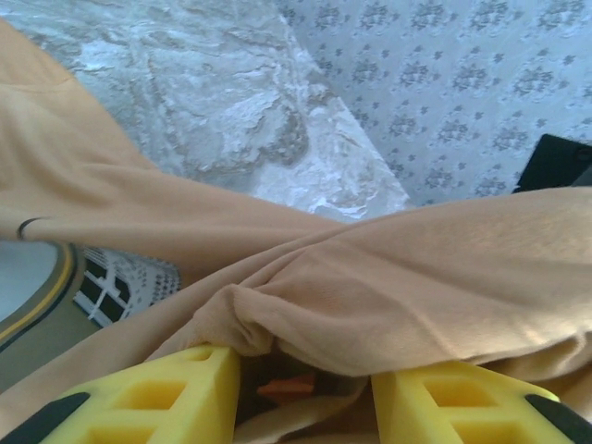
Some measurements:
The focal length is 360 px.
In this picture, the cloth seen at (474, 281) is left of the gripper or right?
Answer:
Right.
